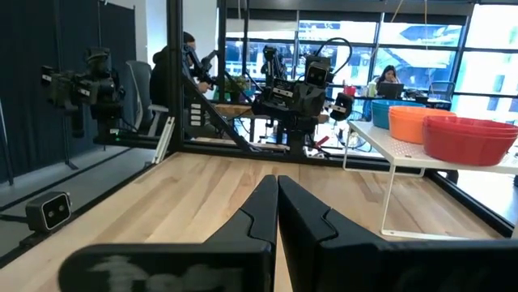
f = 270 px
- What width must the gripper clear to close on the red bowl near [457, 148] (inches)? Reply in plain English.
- The span of the red bowl near [457, 148] from edge to edge is 1.7in.
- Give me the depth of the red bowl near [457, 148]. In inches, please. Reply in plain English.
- The camera is separated from the red bowl near [457, 148] by 14.9in.
